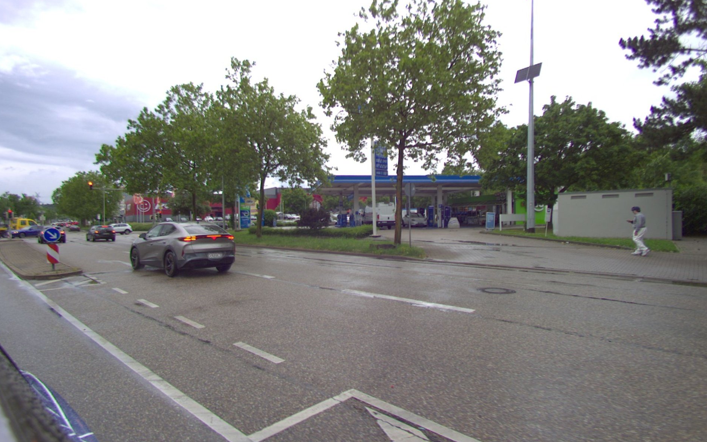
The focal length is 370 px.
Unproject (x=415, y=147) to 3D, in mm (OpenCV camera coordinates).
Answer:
(3023, -3485, 18215)

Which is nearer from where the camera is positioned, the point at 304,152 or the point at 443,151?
the point at 443,151

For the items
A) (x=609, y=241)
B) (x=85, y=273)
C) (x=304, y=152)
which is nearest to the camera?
(x=85, y=273)

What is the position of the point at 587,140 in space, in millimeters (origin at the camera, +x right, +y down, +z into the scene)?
(16488, -5505, 26302)

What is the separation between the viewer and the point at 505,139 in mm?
19267

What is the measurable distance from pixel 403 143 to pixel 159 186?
27.8 meters

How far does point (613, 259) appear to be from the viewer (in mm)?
13167

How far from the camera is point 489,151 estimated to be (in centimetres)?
1834

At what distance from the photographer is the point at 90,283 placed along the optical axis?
33.2 ft

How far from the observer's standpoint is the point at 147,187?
3020 cm

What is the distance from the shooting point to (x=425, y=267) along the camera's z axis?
42.7 feet

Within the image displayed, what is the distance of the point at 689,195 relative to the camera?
2357cm

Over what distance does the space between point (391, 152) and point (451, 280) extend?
14279 mm

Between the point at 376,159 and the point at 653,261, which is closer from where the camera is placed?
the point at 653,261

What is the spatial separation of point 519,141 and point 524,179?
4392mm

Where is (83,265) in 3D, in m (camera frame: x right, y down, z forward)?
(-10.66, 1.72, 14.56)

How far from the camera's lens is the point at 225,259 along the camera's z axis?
10.2m

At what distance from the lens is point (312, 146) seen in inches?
1000

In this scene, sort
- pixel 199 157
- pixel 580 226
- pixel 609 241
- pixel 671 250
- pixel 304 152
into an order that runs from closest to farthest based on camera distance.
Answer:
pixel 671 250 → pixel 609 241 → pixel 580 226 → pixel 304 152 → pixel 199 157

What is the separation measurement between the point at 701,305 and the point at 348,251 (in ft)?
43.7

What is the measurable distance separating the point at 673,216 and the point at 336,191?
3260 centimetres

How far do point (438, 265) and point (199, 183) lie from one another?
24.0 metres

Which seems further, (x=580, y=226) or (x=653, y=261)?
(x=580, y=226)
